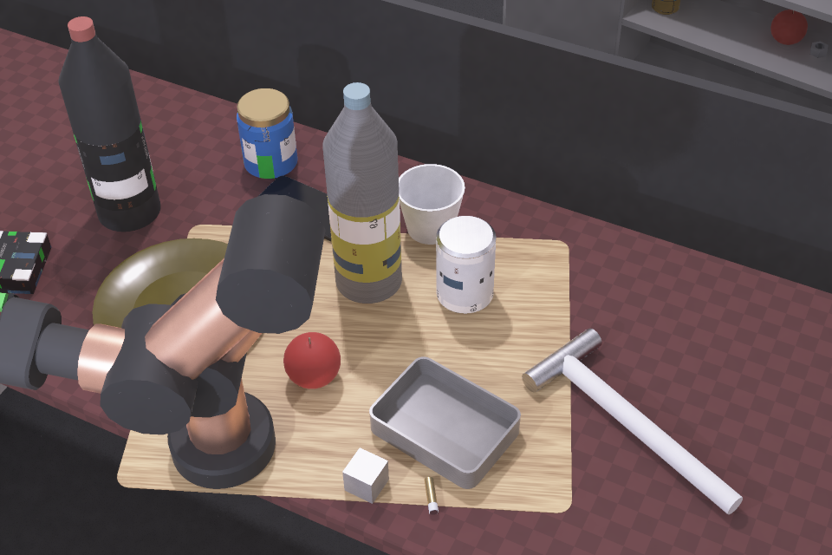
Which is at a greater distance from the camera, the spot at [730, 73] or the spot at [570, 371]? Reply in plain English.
Out of the spot at [730, 73] and the spot at [570, 371], the one further from the camera is the spot at [730, 73].
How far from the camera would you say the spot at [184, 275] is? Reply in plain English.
The spot at [184, 275] lies at roughly 5.2 feet from the camera.
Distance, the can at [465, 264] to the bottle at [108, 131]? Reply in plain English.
Taking depth into account, the can at [465, 264] and the bottle at [108, 131] are 1.6 feet apart.
